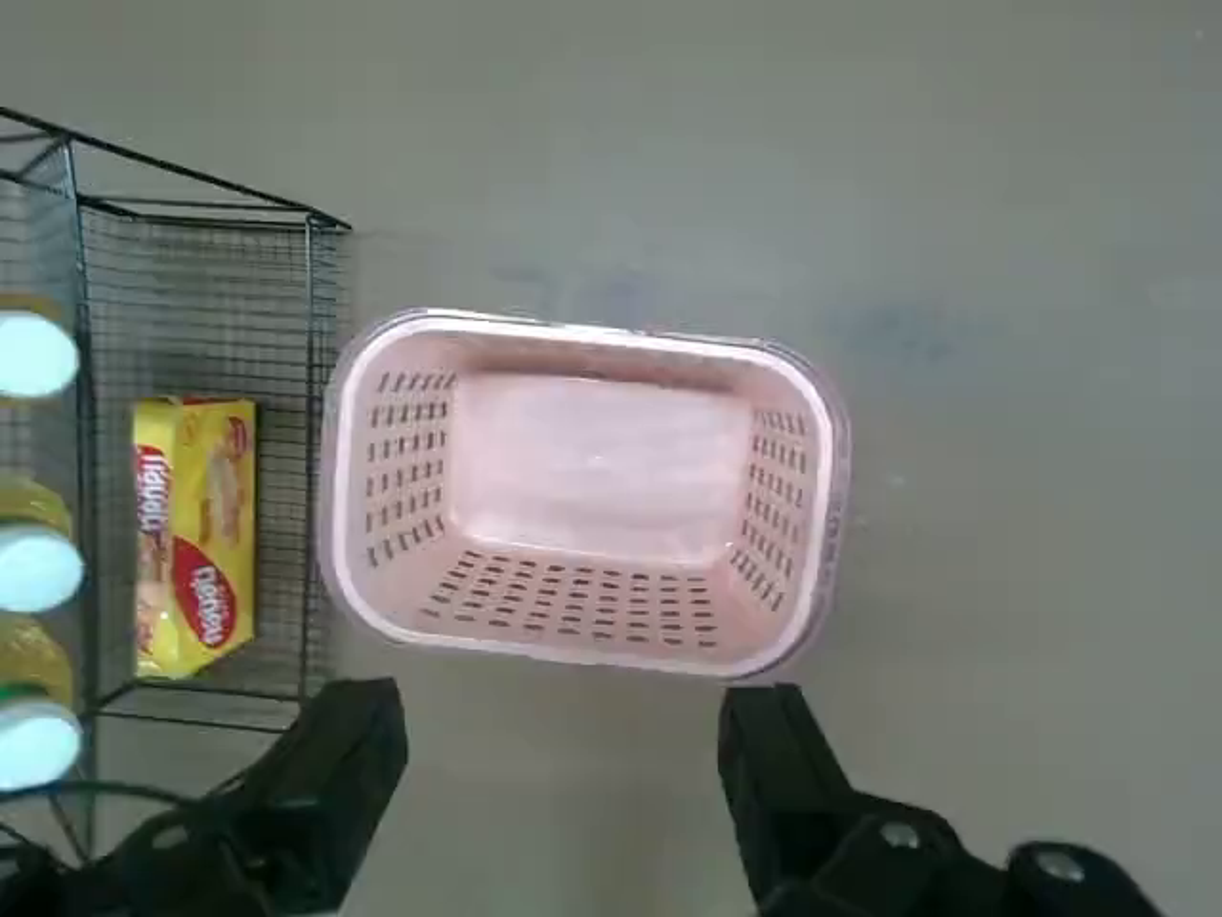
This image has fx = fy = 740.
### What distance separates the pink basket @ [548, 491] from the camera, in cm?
Roughly 59.2 centimeters.

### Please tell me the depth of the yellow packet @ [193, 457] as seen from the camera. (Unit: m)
Roughly 0.526 meters.

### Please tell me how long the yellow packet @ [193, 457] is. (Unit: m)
Roughly 0.200 meters.

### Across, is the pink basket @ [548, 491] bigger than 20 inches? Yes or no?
No.

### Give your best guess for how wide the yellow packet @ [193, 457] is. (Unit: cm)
Roughly 8.8 centimeters.

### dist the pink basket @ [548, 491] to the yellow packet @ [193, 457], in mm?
Roughly 259 millimeters.

